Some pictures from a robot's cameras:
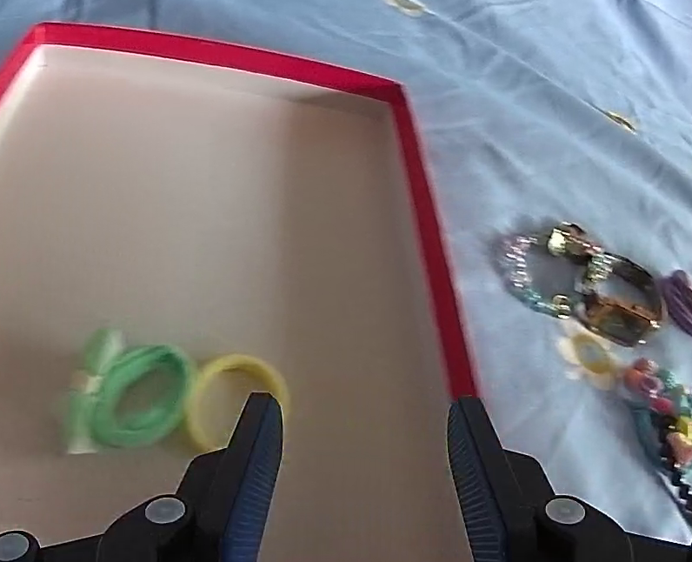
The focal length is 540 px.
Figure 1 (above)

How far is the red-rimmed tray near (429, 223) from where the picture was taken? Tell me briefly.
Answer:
235 millimetres or so.
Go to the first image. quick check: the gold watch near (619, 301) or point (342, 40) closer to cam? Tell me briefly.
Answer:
The gold watch near (619, 301).
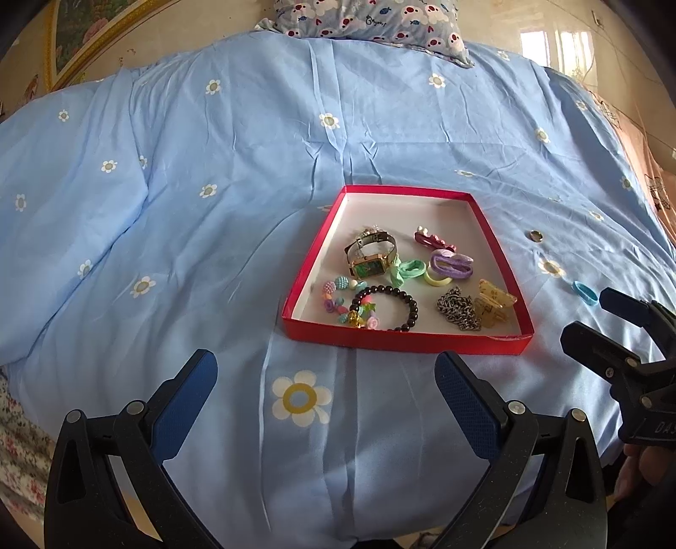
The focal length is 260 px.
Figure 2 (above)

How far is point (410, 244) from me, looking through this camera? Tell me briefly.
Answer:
Looks like 309 millimetres.
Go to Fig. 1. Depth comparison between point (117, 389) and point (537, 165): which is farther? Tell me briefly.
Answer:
Looks like point (537, 165).
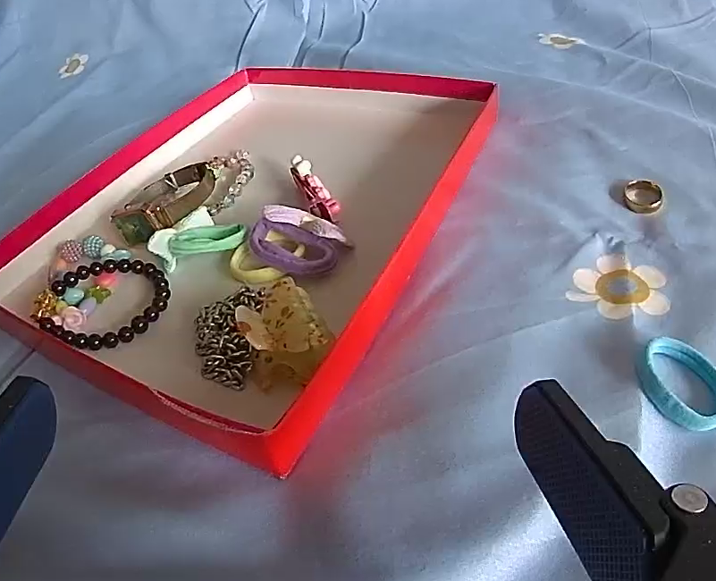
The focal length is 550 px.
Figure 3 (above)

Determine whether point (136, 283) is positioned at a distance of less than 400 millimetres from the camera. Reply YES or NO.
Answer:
YES.
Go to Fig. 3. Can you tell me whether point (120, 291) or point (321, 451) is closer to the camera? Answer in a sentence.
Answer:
Point (321, 451) is in front.
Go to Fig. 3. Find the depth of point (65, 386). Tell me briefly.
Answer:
Close to 214 millimetres.
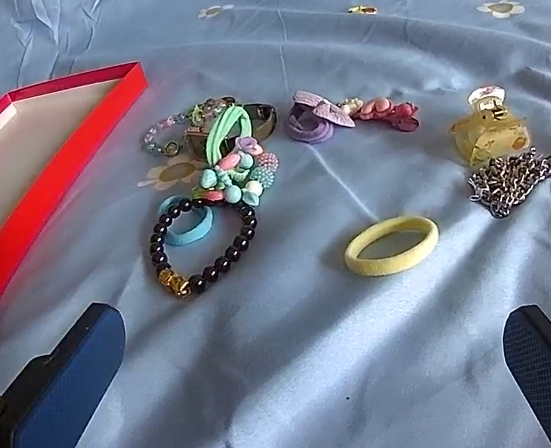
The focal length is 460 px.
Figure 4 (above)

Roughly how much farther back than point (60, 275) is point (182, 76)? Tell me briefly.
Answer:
Something like 171 millimetres.
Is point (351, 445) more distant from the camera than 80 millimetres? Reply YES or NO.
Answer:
YES.
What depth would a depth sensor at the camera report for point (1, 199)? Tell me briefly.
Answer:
Roughly 349 millimetres.
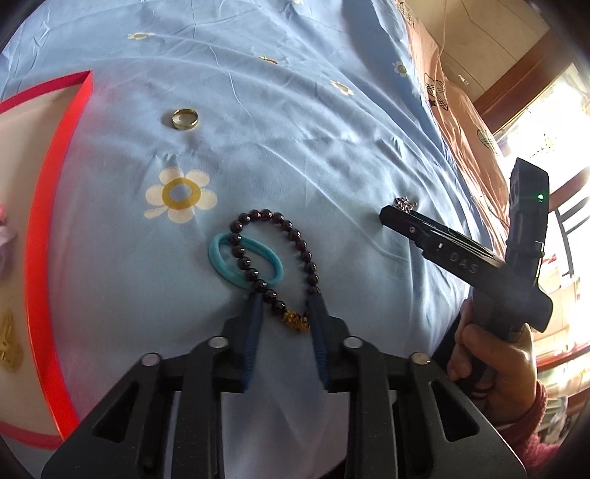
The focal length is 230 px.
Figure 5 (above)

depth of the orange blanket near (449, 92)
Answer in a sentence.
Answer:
The depth is 714 millimetres.
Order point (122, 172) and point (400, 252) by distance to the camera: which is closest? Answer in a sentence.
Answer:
Point (122, 172) is nearer the lens.
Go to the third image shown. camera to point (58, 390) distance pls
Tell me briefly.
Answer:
Depth: 213 millimetres.
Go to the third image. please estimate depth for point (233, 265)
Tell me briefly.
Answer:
Looks like 264 millimetres.
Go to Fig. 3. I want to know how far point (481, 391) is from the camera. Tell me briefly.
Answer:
Close to 186 millimetres.
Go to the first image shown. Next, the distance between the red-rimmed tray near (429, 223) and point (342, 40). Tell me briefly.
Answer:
Straight line: 164 millimetres.
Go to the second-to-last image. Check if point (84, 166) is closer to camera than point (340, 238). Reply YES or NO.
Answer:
NO.
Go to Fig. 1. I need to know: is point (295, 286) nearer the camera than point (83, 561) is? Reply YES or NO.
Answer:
NO.
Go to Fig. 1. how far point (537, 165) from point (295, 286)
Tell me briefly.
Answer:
Looks like 189 millimetres.
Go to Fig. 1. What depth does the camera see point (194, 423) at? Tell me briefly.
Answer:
Estimated at 170 millimetres.
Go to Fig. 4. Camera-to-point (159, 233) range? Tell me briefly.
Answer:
Approximately 246 millimetres.
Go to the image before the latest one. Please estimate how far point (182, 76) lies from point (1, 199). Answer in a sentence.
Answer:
I get 206 millimetres.
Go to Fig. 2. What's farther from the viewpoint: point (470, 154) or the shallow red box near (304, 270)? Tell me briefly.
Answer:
Farther: point (470, 154)
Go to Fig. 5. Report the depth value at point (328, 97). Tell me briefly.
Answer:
Depth: 237 millimetres.
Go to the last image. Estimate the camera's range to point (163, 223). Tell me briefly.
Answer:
Approximately 118 millimetres.
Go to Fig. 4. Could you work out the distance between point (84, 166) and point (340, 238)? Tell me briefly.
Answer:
~234 millimetres
